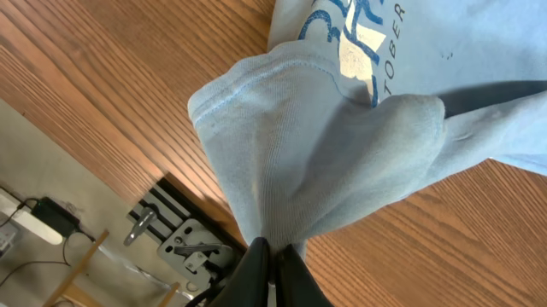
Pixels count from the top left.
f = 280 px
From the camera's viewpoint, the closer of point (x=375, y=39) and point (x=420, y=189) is point (x=375, y=39).
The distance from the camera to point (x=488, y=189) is 300 mm.
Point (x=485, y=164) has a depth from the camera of 292 mm.
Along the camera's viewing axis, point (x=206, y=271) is 317 mm out.
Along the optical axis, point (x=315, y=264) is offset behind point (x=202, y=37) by 66 mm.
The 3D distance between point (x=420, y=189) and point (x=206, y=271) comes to 256 mm.
